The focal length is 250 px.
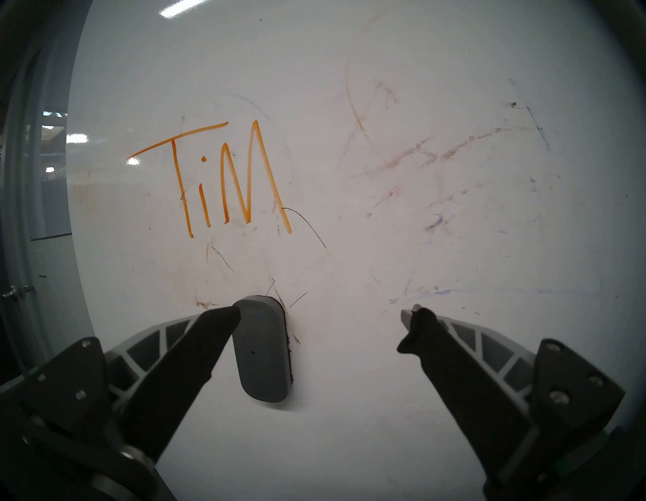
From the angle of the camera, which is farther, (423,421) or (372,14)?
(423,421)

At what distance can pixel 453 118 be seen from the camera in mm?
195

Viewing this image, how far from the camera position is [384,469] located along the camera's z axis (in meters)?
0.27

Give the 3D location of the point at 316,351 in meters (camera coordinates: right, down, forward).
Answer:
(-0.003, 0.117, 0.265)

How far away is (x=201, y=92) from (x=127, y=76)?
0.14 meters

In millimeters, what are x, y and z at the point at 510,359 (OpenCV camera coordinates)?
(55, 33, 61)

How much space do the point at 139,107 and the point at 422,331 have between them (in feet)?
1.25

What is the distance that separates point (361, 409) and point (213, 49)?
435 millimetres

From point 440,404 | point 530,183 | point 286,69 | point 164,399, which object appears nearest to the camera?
point 164,399

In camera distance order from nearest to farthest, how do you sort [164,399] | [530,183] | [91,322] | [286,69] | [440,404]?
1. [164,399]
2. [530,183]
3. [286,69]
4. [440,404]
5. [91,322]

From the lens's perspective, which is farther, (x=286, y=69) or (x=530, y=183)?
(x=286, y=69)

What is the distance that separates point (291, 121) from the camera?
0.750ft

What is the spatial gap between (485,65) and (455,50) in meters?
0.03

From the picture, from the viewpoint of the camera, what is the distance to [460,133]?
196mm

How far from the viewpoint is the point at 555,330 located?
0.20 meters

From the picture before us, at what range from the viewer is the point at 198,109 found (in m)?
0.25

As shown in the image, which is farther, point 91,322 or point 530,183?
point 91,322

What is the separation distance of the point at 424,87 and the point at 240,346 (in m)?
0.31

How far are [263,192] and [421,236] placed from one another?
15.9 cm

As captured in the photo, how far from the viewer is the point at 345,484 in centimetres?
29.4

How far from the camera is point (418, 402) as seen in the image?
0.808 ft

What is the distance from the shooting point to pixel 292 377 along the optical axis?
0.913 feet

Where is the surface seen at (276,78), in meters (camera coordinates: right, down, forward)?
(-0.042, -0.163, 0.225)
